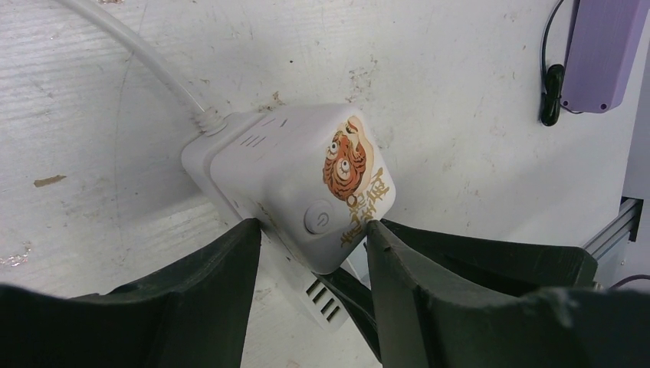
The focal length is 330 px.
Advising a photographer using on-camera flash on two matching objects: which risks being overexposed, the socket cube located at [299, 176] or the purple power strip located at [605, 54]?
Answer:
the socket cube
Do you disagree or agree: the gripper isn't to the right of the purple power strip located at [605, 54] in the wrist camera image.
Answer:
agree
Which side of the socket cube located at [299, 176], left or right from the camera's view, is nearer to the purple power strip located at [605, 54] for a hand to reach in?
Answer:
right
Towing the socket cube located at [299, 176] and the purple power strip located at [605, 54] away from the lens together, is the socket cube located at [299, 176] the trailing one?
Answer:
yes
